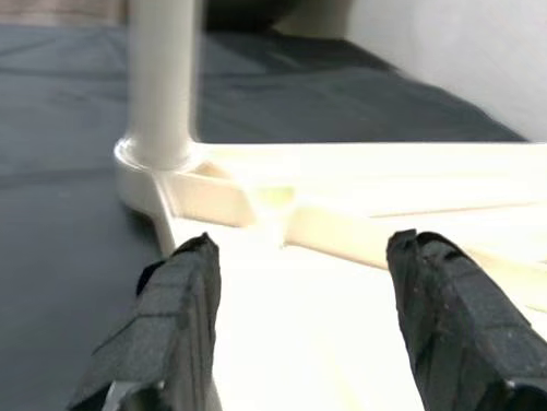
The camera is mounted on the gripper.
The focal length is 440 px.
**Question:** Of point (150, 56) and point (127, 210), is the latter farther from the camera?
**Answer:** yes

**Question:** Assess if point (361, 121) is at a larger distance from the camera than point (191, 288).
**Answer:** yes

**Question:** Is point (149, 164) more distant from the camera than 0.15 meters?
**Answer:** yes

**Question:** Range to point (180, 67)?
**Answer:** Approximately 0.244 meters.

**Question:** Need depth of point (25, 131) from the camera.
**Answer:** Roughly 0.331 meters.

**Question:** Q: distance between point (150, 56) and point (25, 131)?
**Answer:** Straight line: 0.155 meters.

